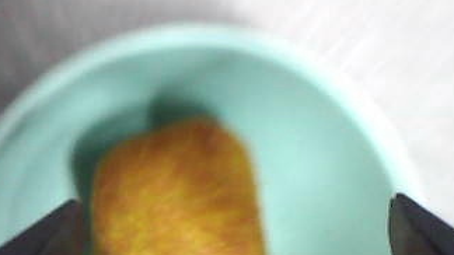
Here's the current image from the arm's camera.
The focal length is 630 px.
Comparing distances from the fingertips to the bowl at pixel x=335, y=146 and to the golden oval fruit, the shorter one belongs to the golden oval fruit.
